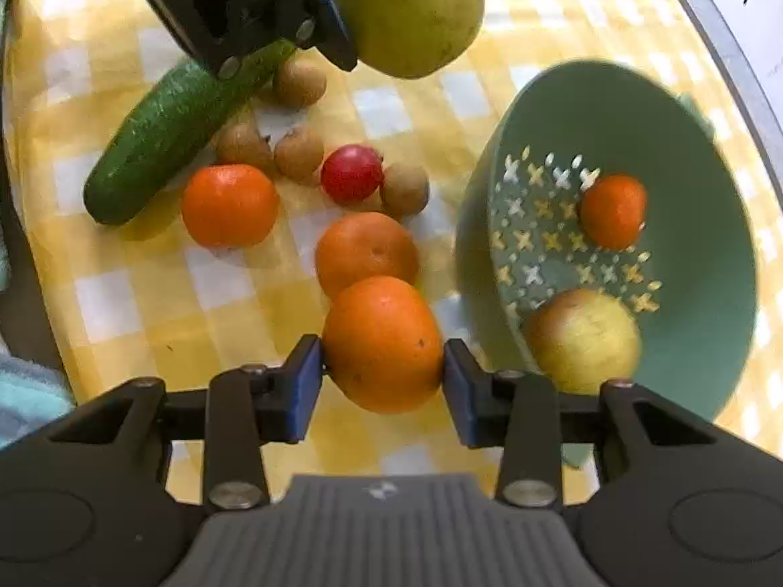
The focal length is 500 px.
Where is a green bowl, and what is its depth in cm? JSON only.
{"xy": [586, 117], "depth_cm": 27.4}
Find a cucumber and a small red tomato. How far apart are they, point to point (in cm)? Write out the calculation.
Cucumber: at (181, 114), depth ≈ 21.0 cm
Small red tomato: at (352, 171), depth ≈ 24.4 cm
Gap across the image ≈ 8.0 cm
Depth gap = 24.4 − 21.0 = 3.4 cm
Total distance = √(gap across the image² + depth gap²) = √(8.0² + 3.4²) = 8.7 cm
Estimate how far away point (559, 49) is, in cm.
34.5
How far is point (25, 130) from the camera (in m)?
0.215
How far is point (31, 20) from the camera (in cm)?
22.5
